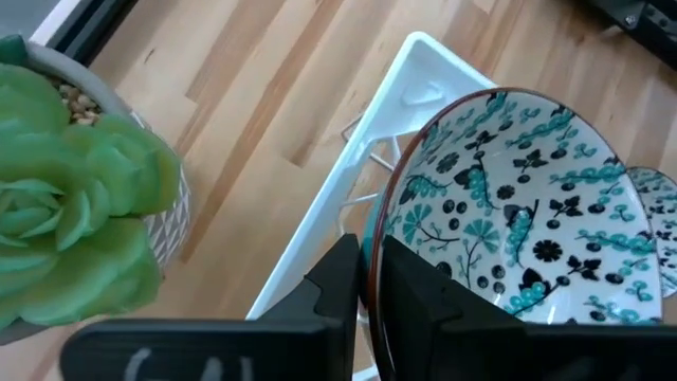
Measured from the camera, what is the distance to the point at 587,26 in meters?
0.398

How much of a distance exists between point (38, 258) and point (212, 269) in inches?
6.59

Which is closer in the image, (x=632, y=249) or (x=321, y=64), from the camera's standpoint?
(x=632, y=249)

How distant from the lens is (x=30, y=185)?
0.113 metres

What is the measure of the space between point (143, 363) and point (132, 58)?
0.313m

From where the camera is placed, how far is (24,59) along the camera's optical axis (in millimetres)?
145

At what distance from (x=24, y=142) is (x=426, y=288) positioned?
0.138m

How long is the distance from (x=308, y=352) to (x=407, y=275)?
0.150ft

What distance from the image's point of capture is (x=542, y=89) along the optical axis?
1.219 feet

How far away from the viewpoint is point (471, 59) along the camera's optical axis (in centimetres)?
35.5

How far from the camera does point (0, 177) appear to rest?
0.364ft

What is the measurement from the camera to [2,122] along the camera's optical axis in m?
0.113

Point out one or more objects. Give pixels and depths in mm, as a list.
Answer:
- green potted plant (73, 191): 122 mm

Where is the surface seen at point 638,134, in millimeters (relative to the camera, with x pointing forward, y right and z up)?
(397, 348, 69)

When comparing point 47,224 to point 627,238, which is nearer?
point 47,224

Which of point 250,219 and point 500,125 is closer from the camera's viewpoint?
point 500,125

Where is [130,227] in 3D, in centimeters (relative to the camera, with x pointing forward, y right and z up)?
(12.9, -8.0, -1.3)

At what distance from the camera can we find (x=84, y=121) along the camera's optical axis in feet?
0.491
